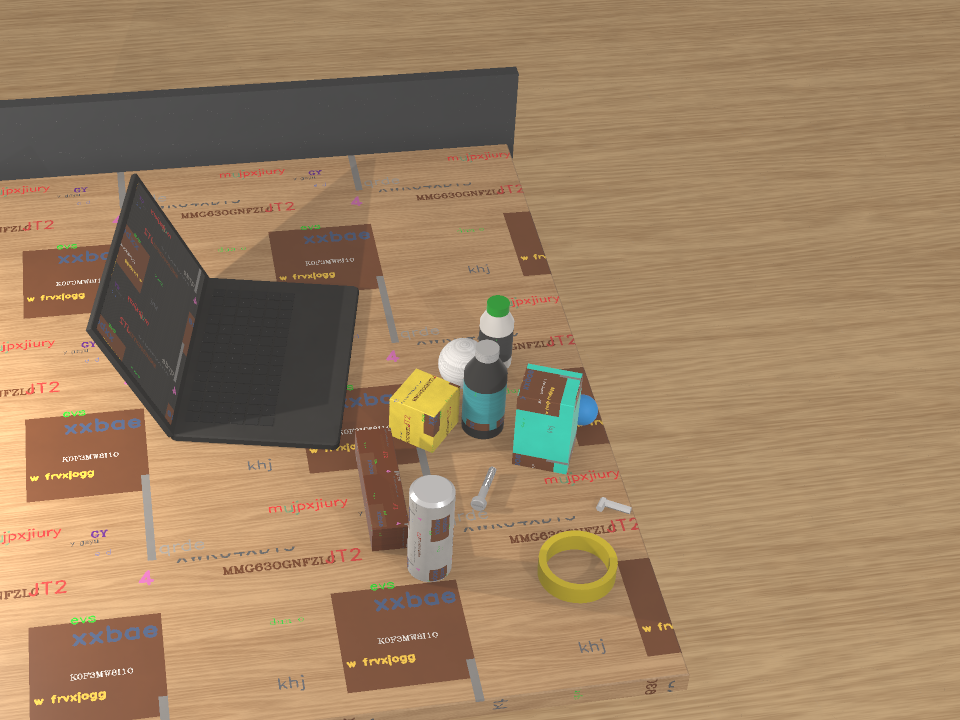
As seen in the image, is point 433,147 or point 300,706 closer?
point 300,706

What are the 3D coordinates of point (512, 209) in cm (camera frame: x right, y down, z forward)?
(4.8, -22.2, 274.0)

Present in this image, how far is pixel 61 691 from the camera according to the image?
2.05 m

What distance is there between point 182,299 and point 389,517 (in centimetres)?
47.3

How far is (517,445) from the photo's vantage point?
2.32 metres

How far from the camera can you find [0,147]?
269.4 cm

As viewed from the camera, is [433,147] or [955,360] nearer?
[433,147]

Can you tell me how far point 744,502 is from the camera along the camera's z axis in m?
3.24

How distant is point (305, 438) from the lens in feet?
7.69

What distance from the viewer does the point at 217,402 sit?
2.39m

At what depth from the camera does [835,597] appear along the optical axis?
3.09 meters

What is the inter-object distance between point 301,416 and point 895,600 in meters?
1.21

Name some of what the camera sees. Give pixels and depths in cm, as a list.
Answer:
- bolt (480,499): 227.0 cm
- can (430,528): 212.5 cm

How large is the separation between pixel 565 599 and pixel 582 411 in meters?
0.29

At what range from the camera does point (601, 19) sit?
4410 millimetres

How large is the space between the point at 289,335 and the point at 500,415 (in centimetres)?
32.6

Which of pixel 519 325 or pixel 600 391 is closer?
pixel 519 325

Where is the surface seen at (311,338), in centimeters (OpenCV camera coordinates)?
(-22.6, -2.9, 248.7)
